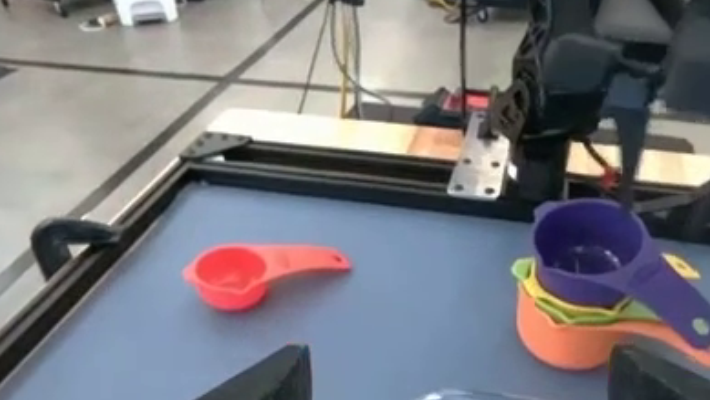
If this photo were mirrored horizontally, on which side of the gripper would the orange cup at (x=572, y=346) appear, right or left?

left

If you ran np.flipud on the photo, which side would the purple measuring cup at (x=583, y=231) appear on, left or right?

right

